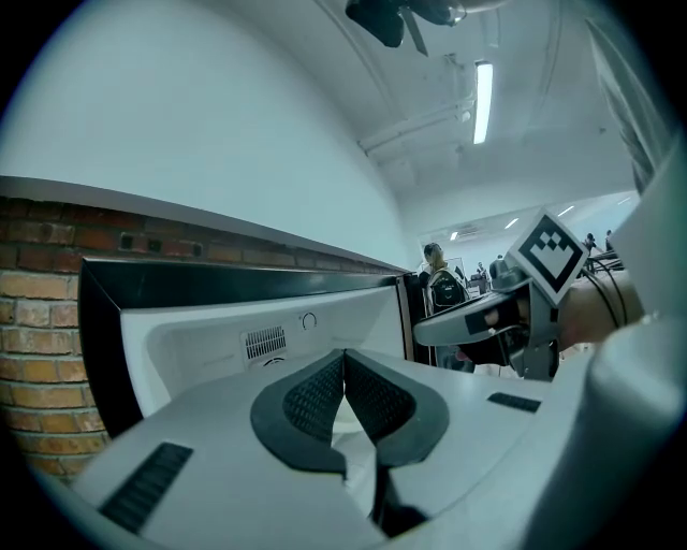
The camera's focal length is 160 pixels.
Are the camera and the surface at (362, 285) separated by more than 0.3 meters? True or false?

False

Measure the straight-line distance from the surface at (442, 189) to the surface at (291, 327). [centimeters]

~332.3 centimeters

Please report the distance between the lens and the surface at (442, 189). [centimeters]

Approximately 248.3 centimeters.

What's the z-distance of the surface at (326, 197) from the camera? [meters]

Maybe 0.737 meters.

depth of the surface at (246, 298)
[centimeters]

Somewhere near 8.6 centimeters.

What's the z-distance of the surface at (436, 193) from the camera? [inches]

100.2 inches.

